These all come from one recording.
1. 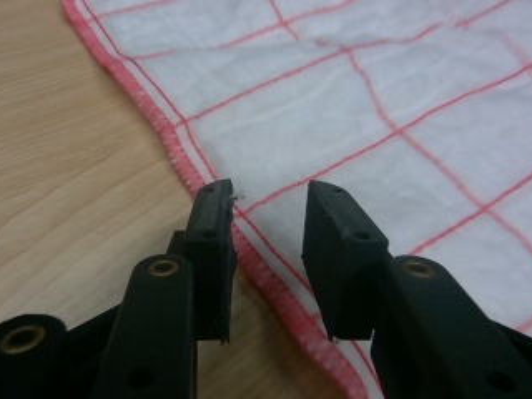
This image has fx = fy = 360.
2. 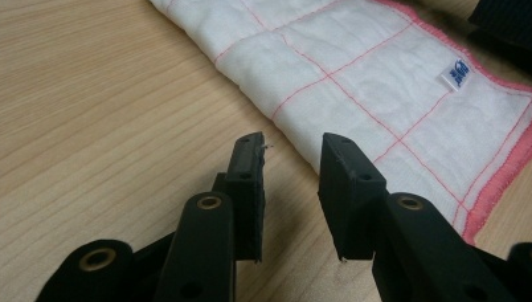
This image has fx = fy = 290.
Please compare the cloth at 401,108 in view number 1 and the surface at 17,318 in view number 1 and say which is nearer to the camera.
Closer: the surface at 17,318 in view number 1
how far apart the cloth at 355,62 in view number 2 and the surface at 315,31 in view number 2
It comes to 1.4 inches.
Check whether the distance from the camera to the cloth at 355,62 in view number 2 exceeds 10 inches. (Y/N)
N
